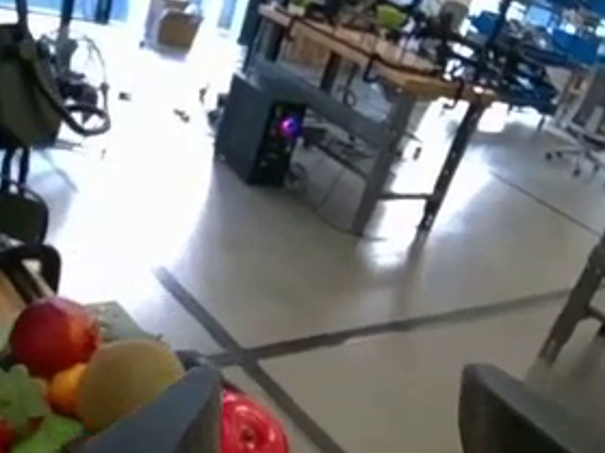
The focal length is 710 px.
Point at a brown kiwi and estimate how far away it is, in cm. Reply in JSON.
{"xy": [135, 367], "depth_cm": 33.8}
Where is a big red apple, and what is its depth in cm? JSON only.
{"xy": [55, 339], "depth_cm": 40.2}
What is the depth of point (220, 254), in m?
3.07
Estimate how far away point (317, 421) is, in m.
2.25
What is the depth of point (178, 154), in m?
3.92
